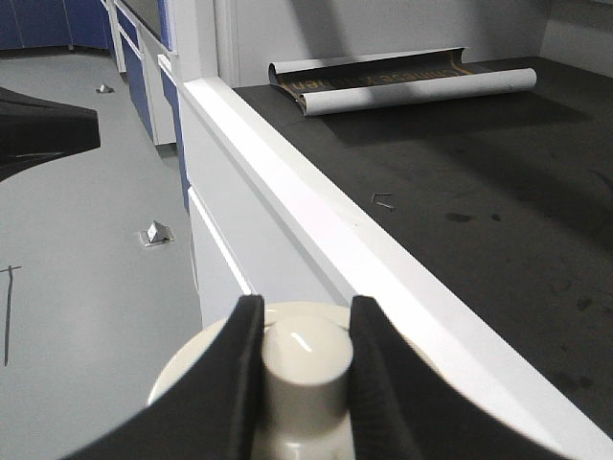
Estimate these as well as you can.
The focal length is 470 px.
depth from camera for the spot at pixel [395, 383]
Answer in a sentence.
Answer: Looking through the camera, the spot at pixel [395, 383] is about 8.0 cm away.
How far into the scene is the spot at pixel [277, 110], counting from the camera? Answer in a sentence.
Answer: In camera coordinates, the spot at pixel [277, 110] has a depth of 74.8 cm.
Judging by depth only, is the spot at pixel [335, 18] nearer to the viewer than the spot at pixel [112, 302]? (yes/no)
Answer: Yes.
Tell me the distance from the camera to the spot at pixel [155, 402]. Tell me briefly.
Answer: The depth of the spot at pixel [155, 402] is 7.6 cm.
